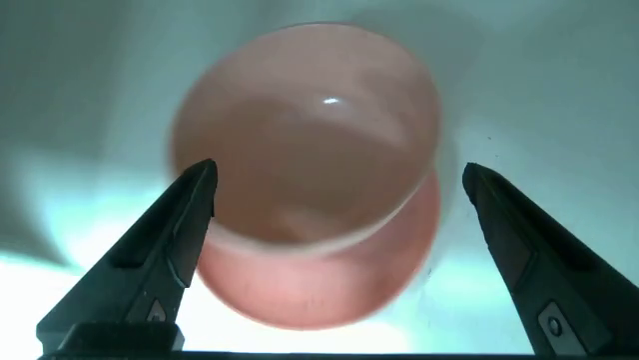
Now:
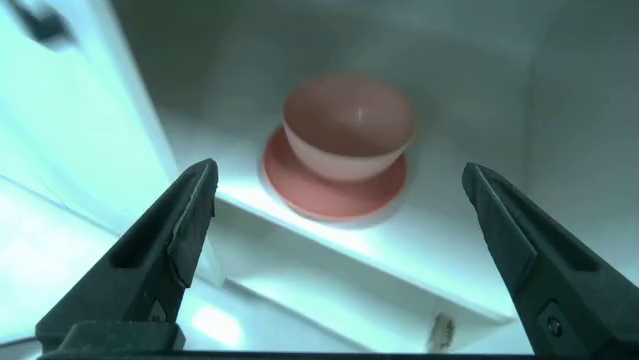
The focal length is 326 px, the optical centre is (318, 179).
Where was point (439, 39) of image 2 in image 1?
out of view
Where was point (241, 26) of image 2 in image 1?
out of view
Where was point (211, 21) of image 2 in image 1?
out of view
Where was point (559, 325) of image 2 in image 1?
on the gripper
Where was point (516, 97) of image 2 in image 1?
out of view
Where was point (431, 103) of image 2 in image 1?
[462, 31]
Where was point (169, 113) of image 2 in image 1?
[62, 156]
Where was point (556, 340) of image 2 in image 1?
on the gripper
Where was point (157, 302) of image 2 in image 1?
on the gripper
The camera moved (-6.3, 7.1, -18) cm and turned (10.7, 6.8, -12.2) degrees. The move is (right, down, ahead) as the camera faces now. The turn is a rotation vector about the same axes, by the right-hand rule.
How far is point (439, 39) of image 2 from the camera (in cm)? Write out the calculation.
Same point in image 1: out of view, so can't triangulate
Depth by eye ≈ 64.8 cm
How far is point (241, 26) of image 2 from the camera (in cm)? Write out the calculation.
Same point in image 1: out of view, so can't triangulate
Depth by eye ≈ 61.6 cm
